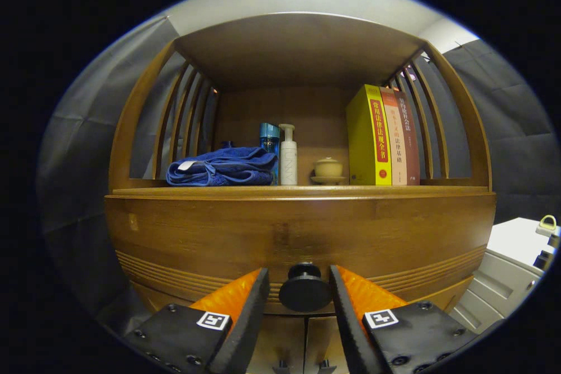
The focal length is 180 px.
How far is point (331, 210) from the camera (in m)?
0.16
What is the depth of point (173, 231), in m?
0.16
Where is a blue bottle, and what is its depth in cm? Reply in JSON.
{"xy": [269, 130], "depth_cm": 44.6}
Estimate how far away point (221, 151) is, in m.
0.31
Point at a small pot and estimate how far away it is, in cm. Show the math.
Pixel: (328, 168)
Endpoints: (314, 166), (342, 166)
Size in the image = 342 − 314 = 28 px
Actual size ≈ 7.2 cm
Distance from the camera = focal length × actual size / size in the image = 180 × 7.2 / 28 = 46.3 cm
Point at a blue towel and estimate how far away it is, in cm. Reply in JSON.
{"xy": [231, 166], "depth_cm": 26.7}
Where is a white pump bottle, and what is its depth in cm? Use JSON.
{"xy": [288, 146], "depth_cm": 47.7}
